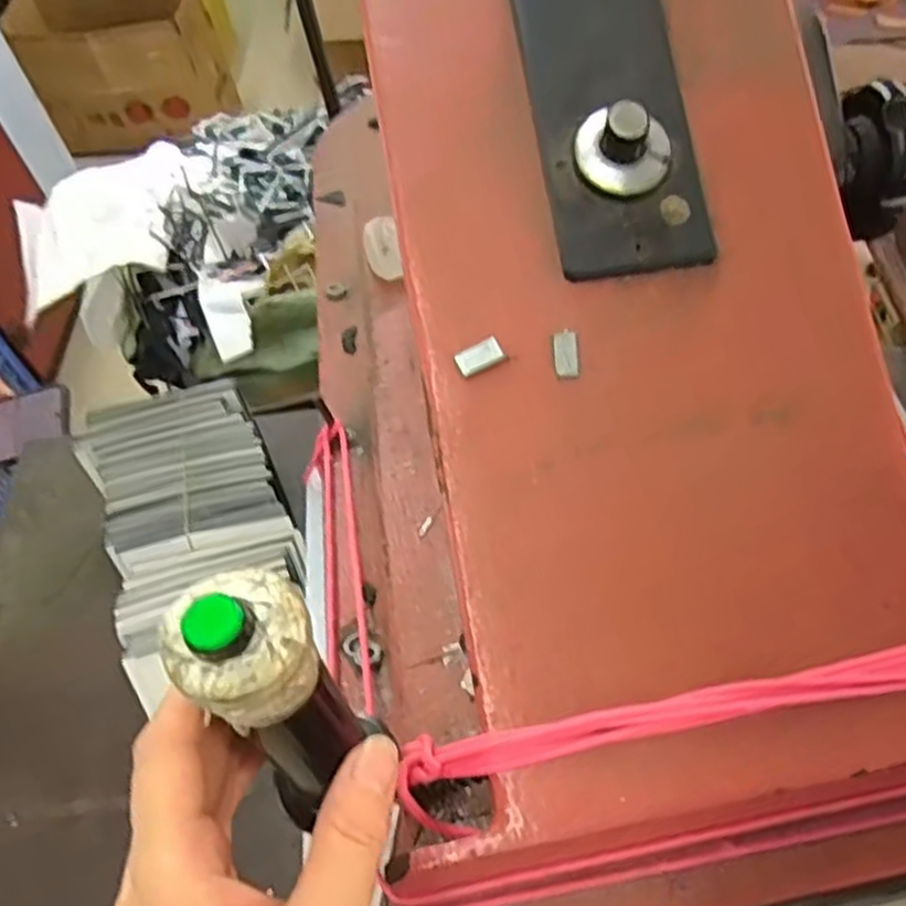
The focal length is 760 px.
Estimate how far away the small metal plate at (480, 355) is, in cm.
32.6
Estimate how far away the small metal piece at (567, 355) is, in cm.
33.0
